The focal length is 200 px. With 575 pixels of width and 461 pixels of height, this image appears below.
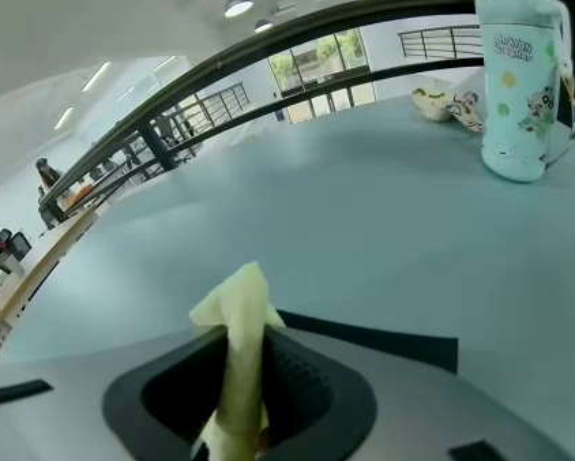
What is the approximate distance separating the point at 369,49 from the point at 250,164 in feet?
23.116

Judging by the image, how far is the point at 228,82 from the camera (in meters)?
5.169

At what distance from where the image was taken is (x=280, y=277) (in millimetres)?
164

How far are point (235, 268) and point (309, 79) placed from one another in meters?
7.122

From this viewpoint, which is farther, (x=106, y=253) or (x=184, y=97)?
(x=184, y=97)

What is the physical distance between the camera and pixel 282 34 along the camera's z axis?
47.0 cm

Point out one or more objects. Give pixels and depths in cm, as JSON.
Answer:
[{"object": "yellow cloth", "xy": [241, 338], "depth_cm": 9.1}]

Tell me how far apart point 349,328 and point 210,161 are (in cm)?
49.0

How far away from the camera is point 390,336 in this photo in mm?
103

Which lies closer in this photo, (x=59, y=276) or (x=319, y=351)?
(x=319, y=351)

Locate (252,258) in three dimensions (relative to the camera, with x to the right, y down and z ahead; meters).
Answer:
(-0.032, 0.026, 0.187)

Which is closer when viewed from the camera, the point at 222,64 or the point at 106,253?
the point at 106,253

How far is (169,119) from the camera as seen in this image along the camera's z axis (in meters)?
2.779

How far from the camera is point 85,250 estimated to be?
334 mm

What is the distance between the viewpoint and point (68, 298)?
0.692 feet

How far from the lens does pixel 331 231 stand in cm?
18.6

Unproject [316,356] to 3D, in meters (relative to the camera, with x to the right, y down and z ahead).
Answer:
(0.013, 0.048, 0.073)

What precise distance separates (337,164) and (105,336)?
1.147 ft
